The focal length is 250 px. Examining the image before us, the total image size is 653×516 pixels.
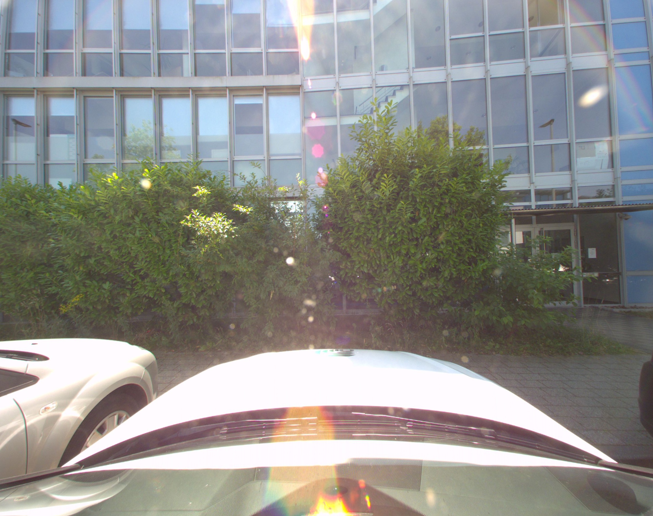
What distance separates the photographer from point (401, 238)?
12.0ft

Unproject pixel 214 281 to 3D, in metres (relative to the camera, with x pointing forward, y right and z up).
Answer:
(4.23, -1.92, -0.39)

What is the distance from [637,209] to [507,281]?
7054 mm

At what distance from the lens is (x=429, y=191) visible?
12.1 feet

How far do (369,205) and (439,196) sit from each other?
1.04 meters

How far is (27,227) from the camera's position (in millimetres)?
4613

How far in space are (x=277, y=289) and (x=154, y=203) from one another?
2.45 m

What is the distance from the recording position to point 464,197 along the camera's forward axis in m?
3.86

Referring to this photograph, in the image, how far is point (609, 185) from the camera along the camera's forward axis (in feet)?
24.3

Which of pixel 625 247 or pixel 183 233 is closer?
pixel 183 233

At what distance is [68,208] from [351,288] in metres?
5.49

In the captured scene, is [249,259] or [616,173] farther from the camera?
[616,173]

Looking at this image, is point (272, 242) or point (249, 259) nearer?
point (272, 242)

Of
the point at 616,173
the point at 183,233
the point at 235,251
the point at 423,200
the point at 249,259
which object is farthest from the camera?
the point at 616,173

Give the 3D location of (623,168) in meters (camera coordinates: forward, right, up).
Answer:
(7.33, 9.10, 2.70)

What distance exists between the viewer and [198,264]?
4080 millimetres

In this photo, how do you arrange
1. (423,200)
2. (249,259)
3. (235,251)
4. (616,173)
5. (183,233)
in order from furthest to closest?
(616,173)
(249,259)
(183,233)
(423,200)
(235,251)

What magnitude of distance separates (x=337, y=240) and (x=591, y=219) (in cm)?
961

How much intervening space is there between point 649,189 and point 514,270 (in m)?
7.91

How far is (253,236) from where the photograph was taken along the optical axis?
13.4ft

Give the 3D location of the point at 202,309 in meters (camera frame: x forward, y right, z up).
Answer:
(4.48, -2.24, -0.91)

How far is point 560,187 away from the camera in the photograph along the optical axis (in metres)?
7.59

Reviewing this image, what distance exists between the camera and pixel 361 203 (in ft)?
12.2
